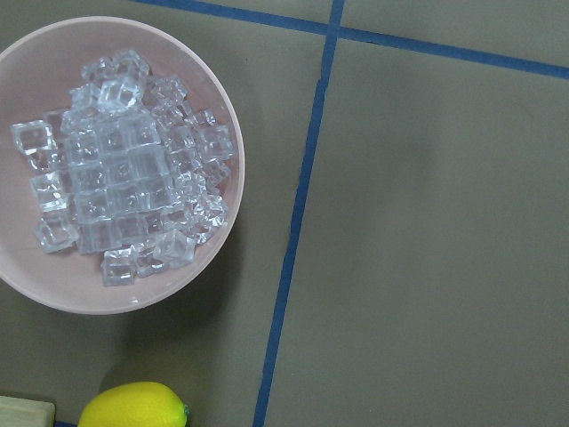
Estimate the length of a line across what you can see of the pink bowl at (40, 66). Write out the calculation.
Real size ≈ 19.7 cm
Edges: (122, 19), (122, 311)
Size in pixels = 311 − 19 = 292 px
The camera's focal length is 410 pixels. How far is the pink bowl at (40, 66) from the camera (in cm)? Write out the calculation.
Depth = focal length × real size ÷ size in pixels = 410 × 19.7 ÷ 292 = 27.7 cm
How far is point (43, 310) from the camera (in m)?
0.378
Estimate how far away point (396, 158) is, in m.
0.368
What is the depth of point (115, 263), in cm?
32.5
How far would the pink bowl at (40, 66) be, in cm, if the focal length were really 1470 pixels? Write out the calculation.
Depth = focal length × real size ÷ size in pixels = 1470 × 19.7 ÷ 292 = 99.2 cm
